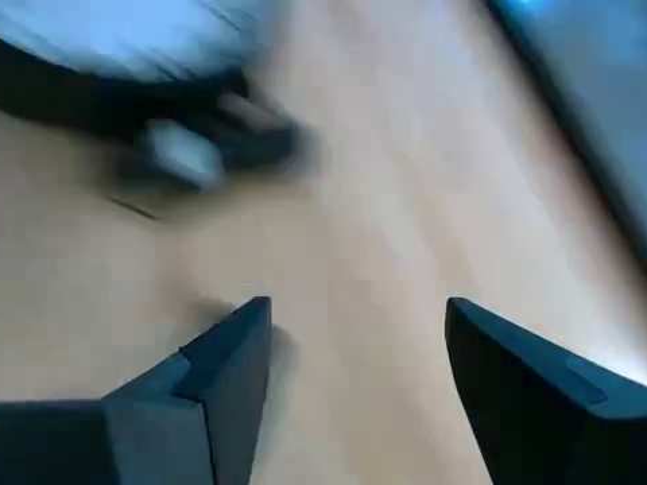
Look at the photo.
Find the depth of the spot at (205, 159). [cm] Approximately 23.4 centimeters
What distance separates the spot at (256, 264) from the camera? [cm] Approximately 25.2 centimeters
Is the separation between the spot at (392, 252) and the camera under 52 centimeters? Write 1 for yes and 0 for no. 1
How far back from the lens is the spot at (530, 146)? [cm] Approximately 38.5 centimeters
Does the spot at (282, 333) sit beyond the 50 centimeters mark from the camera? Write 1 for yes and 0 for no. 0
